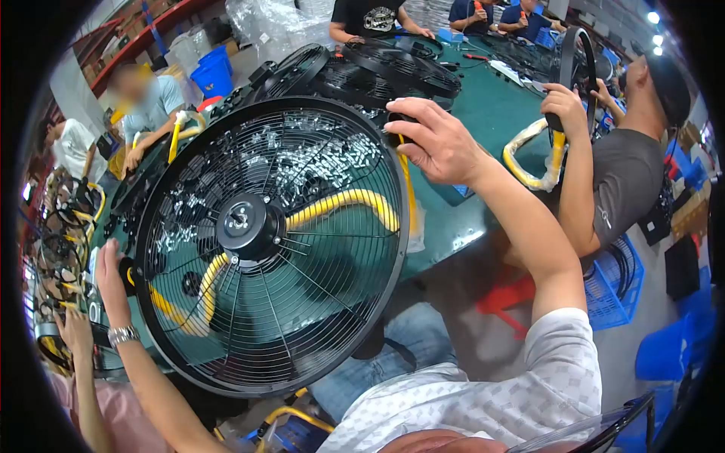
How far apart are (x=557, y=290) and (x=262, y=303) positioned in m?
0.406

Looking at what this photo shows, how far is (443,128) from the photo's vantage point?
0.240m

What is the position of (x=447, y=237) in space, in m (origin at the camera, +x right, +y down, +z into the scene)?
(0.167, 0.013, 0.495)

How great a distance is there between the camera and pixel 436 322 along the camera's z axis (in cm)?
56.7

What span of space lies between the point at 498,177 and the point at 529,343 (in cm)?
22.4

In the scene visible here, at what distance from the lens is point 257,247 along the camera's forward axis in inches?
11.59

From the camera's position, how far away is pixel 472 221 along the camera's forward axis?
50.0 cm

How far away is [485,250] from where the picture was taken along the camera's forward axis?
3.638 feet

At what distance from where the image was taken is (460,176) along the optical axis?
0.890ft

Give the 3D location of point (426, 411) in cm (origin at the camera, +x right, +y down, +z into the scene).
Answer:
(7.3, 24.0, 23.6)

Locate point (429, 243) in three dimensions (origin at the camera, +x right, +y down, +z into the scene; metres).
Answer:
(0.124, 0.025, 0.495)

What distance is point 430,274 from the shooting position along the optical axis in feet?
3.891

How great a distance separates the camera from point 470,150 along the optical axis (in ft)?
0.855

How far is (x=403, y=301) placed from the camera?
1136 millimetres

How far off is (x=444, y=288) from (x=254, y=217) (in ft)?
3.522
